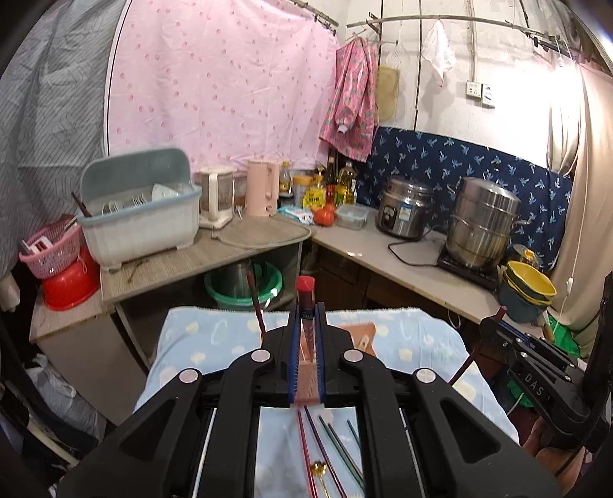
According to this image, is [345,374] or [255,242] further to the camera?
[255,242]

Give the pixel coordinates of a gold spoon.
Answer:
(318, 468)

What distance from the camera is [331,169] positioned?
1.254 m

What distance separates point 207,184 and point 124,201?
324mm

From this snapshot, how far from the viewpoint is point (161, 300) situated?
0.891 meters

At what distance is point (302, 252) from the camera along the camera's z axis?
3.717ft

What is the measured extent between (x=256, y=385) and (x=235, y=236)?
793 mm

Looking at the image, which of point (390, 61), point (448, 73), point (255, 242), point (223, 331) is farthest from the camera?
point (390, 61)

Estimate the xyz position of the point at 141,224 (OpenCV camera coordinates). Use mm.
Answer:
(-459, -67, 537)

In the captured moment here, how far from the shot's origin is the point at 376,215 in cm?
132.4

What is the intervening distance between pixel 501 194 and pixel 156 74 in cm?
127.4

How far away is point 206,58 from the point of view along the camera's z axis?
0.628 meters

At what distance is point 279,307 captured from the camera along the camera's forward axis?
3.577 feet

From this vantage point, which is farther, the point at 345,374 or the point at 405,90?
the point at 405,90

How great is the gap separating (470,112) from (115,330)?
1.803 m

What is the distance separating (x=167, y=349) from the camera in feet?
1.345

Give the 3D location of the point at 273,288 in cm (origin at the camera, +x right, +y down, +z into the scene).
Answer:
(-13.9, 16.3, 96.5)

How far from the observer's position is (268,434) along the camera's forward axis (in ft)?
0.981
